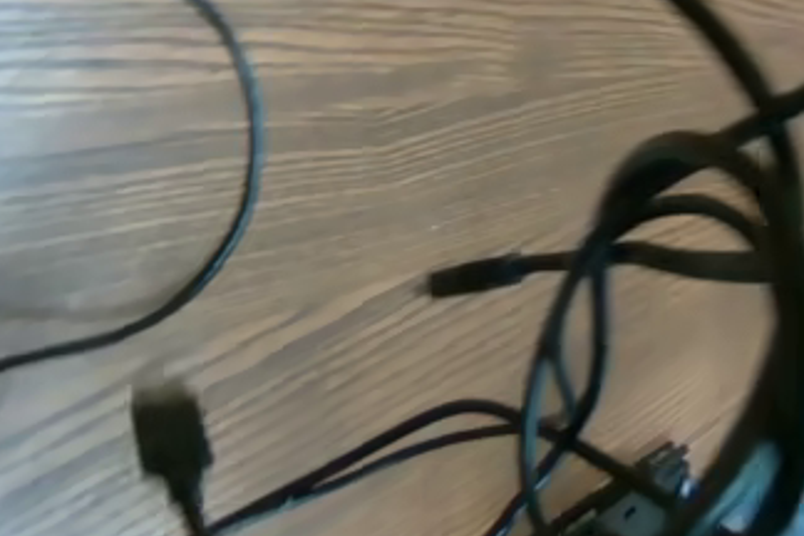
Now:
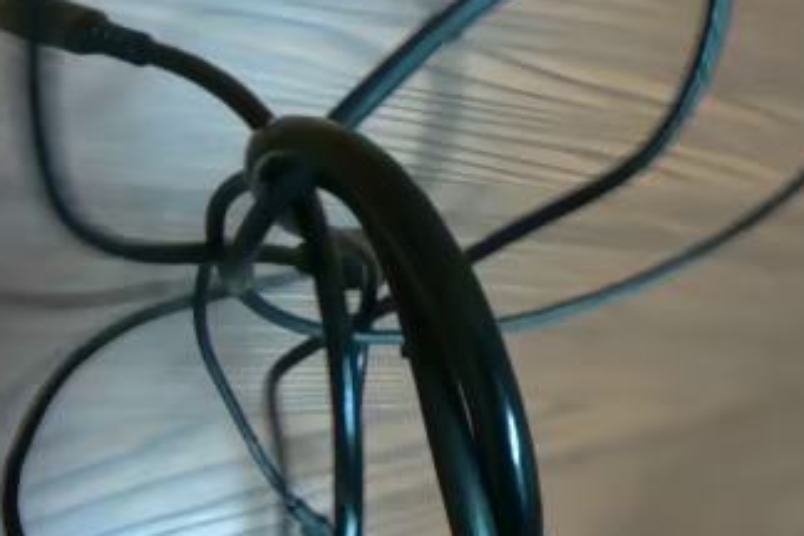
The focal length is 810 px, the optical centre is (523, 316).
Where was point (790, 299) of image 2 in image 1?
[405, 168]
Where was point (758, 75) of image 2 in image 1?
out of view
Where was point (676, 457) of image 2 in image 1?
[326, 366]
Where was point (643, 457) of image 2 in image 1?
[287, 377]
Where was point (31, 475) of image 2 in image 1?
out of view
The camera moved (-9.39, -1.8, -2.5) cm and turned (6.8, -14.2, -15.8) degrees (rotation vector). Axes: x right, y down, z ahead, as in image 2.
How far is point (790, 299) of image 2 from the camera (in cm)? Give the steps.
Match in image 1: (405, 168)
Lens distortion: small
Corrected for the turn = (405, 168) rotated by (-6.8, 14.2, 15.8) degrees = (636, 266)
Parallax in x = 636 − 790 = -154 px
Pixels from centre = 636 − 523 = 113 px
Depth = (focal length × move right − pixels from centre × move ahead) / parallax = (810 × (-9.39) − 113 × (-2.5)) / (-154) = (-7605.9 − (-282.5)) / (-154) = -7323.4 / (-154) = 47.6 cm
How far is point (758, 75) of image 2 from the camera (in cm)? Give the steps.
Match in image 1: out of view, so can't triangulate
Estimated depth ≈ 42.5 cm
